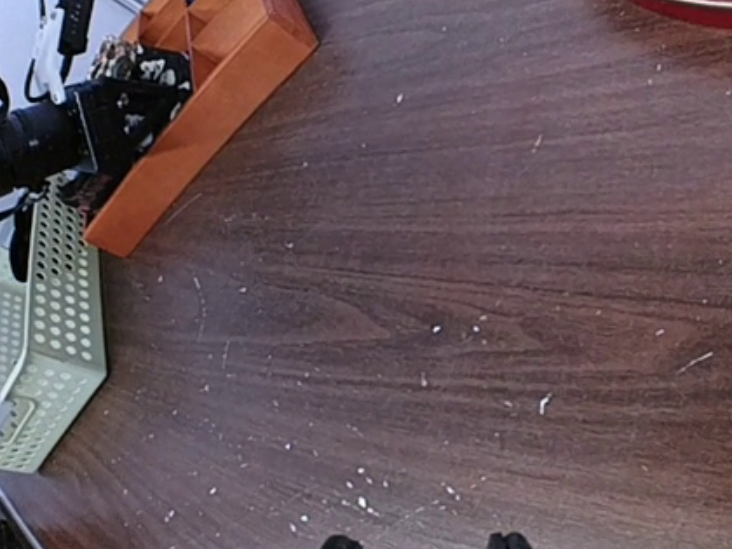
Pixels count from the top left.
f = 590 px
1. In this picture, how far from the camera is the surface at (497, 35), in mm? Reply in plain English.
The distance between the lens and the surface at (497, 35) is 313mm.
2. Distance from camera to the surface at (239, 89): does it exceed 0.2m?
Yes
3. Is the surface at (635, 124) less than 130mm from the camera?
No
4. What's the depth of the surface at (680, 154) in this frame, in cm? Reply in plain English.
The distance from the camera to the surface at (680, 154) is 22.0cm.
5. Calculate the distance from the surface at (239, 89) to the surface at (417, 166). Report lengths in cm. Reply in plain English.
The 3D distance between the surface at (239, 89) and the surface at (417, 166) comes to 19.3cm.
